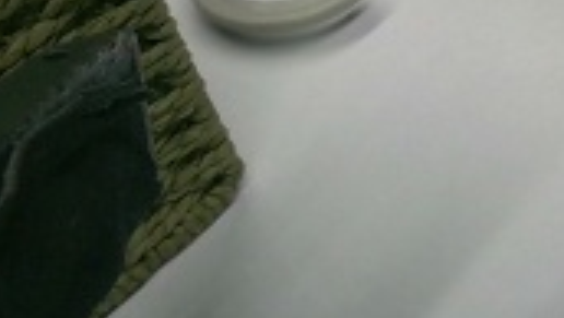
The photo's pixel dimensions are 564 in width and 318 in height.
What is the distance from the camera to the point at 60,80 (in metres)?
0.09

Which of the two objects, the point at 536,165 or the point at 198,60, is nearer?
the point at 536,165

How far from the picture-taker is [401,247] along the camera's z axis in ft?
0.55

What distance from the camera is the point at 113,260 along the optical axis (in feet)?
0.30

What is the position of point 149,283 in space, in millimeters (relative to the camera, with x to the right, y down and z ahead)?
(-30, 29, 178)

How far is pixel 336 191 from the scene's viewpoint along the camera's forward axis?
0.18 m

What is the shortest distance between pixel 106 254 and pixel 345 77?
128 mm

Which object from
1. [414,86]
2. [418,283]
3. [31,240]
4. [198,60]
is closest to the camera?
[31,240]

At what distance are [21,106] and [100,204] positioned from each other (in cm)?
1.5

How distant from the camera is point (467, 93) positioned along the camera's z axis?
0.19m

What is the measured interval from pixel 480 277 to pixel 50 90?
0.11m

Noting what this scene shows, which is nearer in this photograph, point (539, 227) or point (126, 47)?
point (126, 47)

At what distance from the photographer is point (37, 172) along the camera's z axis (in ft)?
0.26

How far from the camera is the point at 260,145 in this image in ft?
0.65

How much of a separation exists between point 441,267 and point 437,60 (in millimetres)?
68

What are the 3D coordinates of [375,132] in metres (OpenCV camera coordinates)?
(0.025, -0.007, 0.191)

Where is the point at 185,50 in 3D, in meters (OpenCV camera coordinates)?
(-0.019, -0.022, 0.150)

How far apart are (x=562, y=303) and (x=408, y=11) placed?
0.350ft

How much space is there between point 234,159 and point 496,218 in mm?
65

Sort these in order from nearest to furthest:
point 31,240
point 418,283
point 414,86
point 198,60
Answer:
point 31,240 < point 418,283 < point 414,86 < point 198,60

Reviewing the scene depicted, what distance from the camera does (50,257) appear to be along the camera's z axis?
0.263ft

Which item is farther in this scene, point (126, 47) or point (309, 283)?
point (309, 283)

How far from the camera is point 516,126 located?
0.593ft
